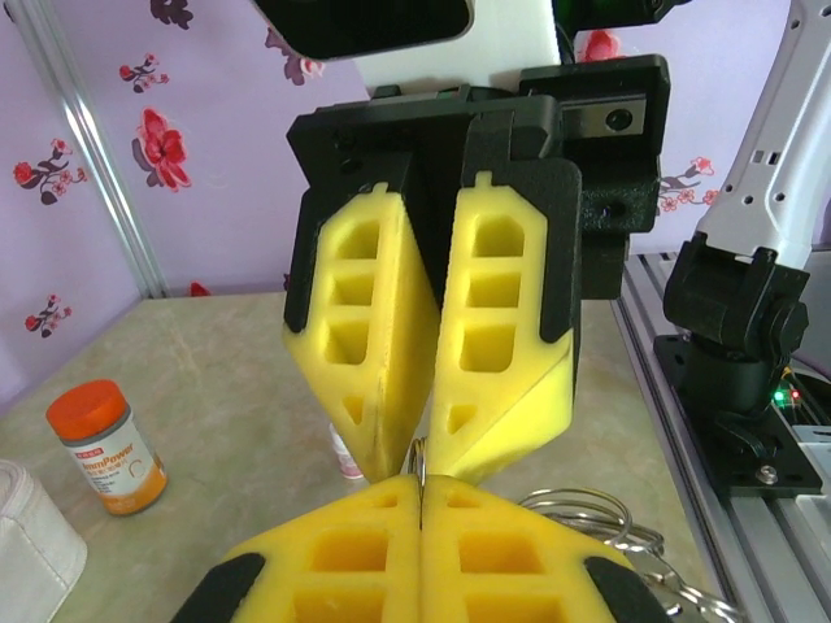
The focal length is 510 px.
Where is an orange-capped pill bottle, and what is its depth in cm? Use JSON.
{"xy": [94, 418], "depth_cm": 38.3}
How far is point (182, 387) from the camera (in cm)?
58.7
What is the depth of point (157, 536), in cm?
40.6
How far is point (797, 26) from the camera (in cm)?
33.0
